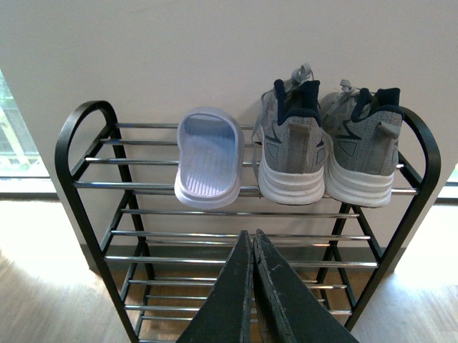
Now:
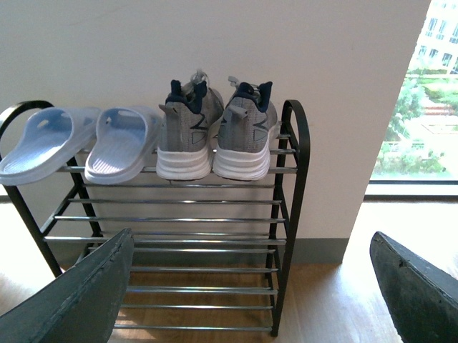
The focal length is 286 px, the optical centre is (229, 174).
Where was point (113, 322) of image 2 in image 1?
on the gripper
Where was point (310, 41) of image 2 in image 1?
[324, 34]
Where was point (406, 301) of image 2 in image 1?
on the gripper
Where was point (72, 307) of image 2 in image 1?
on the gripper
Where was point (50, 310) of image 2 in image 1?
on the gripper
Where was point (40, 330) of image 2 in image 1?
on the gripper
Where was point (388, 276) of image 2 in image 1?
on the gripper
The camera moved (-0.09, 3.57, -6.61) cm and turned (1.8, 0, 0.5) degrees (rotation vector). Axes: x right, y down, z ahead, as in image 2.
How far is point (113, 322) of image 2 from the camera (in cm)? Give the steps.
Same point in image 1: it moves with the camera, so can't triangulate
Estimated depth ≈ 8.6 cm
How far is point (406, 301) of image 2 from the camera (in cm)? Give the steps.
Same point in image 1: it moves with the camera, so can't triangulate
Estimated depth ≈ 8.1 cm
